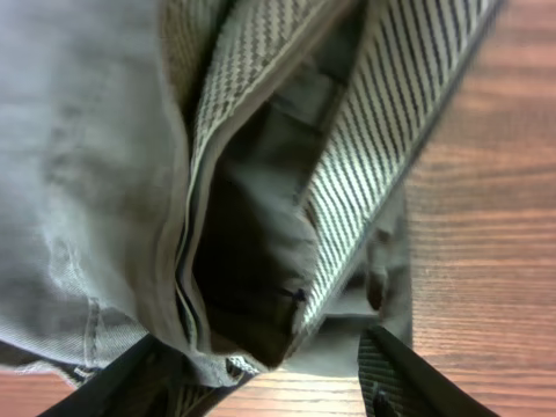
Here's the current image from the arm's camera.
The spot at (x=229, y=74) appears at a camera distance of 0.10 m.
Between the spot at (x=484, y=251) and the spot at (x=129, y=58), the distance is 0.14 m.
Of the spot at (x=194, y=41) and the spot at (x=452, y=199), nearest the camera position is the spot at (x=194, y=41).
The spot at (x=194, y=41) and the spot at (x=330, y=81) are 0.04 m apart.
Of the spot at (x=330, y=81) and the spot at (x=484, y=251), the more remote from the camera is the spot at (x=484, y=251).
